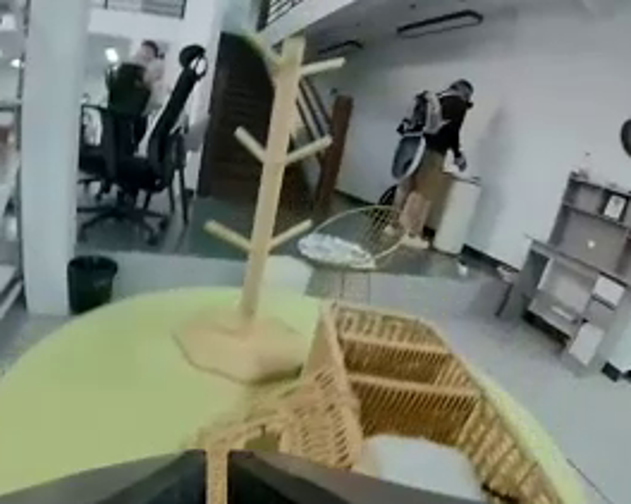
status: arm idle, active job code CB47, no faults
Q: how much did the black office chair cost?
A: i can't tell what the chair cost from a photo.
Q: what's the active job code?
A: the active job code is CB47.
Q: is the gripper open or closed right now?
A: it looks nearly closed, with just a narrow gap between the dark jaws.
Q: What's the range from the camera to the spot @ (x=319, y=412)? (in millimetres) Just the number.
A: 244
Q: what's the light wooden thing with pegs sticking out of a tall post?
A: a small wooden peg stand
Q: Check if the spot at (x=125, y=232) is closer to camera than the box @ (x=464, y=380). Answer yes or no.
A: No
